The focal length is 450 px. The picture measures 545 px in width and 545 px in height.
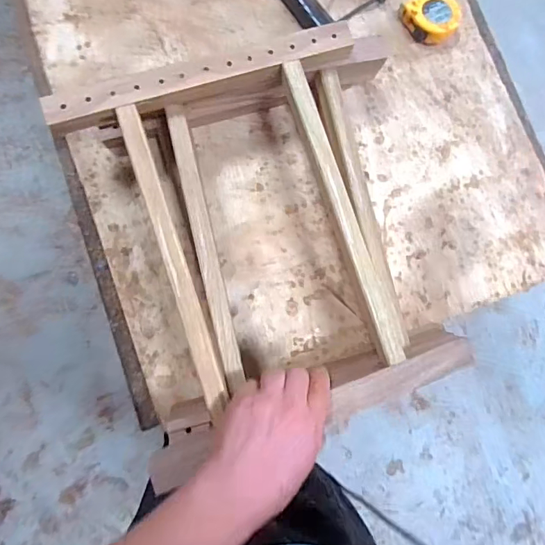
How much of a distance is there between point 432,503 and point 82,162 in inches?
48.26

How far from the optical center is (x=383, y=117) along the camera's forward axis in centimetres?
58.9

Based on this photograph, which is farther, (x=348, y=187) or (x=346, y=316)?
(x=346, y=316)

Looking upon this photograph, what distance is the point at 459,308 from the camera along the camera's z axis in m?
0.586

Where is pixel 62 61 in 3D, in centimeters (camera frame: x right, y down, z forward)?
(-26.3, -26.7, 55.4)

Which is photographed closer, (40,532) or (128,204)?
(128,204)

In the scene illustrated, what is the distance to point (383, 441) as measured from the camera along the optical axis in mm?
1274

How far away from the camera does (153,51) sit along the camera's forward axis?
0.566 meters

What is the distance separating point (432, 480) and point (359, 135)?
106.4 centimetres

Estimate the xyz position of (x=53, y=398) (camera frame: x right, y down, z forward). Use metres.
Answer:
(-0.564, 0.318, 1.229)

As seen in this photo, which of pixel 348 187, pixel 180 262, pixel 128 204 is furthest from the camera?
pixel 128 204

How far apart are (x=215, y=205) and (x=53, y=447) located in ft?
3.183

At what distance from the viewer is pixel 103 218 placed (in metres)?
0.550

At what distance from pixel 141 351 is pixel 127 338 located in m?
0.027

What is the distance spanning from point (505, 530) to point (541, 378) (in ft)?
1.360

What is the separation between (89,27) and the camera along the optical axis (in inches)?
22.04

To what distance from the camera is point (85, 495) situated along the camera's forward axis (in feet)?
4.010

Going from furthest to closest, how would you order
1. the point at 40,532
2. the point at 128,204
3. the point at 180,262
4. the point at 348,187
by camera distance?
the point at 40,532 > the point at 128,204 > the point at 348,187 > the point at 180,262

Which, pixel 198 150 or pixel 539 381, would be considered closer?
pixel 198 150

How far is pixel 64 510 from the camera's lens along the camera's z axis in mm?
1219

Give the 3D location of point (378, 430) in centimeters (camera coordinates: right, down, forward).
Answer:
(29.3, 42.9, 127.4)

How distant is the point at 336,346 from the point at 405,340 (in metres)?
0.104

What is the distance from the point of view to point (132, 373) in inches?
22.24
